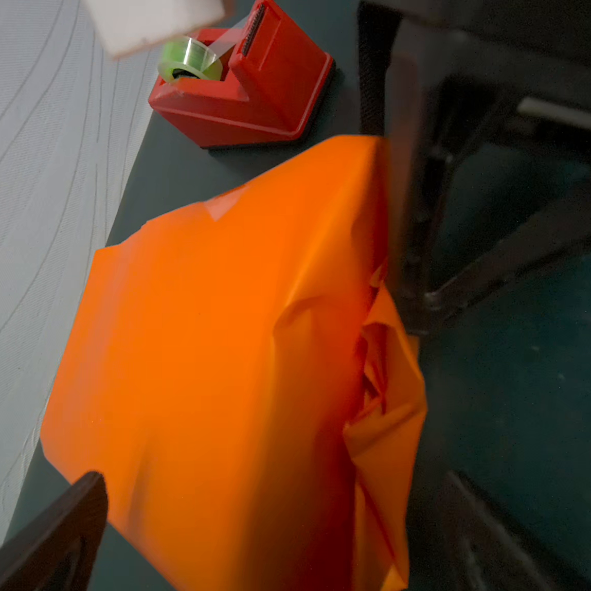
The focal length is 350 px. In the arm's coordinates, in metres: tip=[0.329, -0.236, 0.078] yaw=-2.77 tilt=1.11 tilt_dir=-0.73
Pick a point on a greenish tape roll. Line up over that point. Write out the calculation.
Greenish tape roll: pixel (190, 62)
Going straight down, the gripper lands at: (269, 497)
Gap right in the image: about -0.076 m
Gap up in the image: about 0.265 m
Image right, in the arm's axes = (cos(yaw), sin(yaw)) = (cos(-2.77), sin(-2.77)) = (-0.932, -0.363)
Image up, in the arm's axes = (-sin(yaw), cos(yaw)) = (0.363, -0.932)
Move = gap right * image right + gap up * image up = -0.076 * (-0.932, -0.363) + 0.265 * (0.363, -0.932) = (0.167, -0.219) m
Target = tip + move = (0.329, -0.236) + (0.167, -0.219) = (0.496, -0.455) m
Distance to move = sqrt(0.167^2 + (-0.219)^2) = 0.275 m
Lined up to begin with (within 0.02 m)? 0.275 >= 0.02, so no
